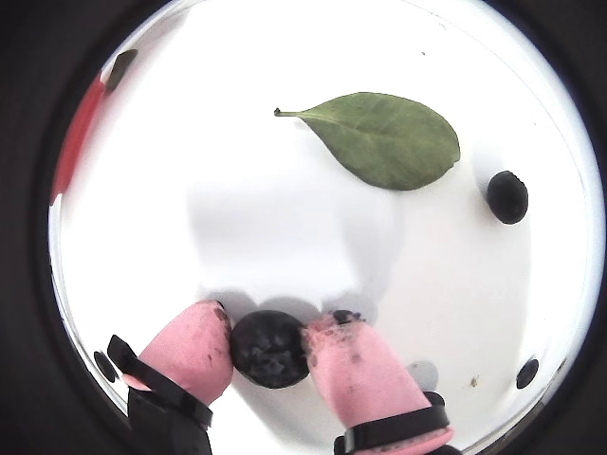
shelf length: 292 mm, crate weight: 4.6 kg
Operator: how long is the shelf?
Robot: the shelf is 292 mm long.
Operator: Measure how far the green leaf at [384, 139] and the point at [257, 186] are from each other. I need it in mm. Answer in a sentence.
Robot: It comes to 50 mm.
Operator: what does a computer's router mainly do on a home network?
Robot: passes data between devices and the internet
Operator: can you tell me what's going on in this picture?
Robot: a gripper with pink fingertips is holding a dark round berry-like thing over a white surface, with a green leaf and a few more dark round things nearby.
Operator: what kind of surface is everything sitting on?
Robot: a plain white surface
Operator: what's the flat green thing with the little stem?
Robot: it's a leaf.
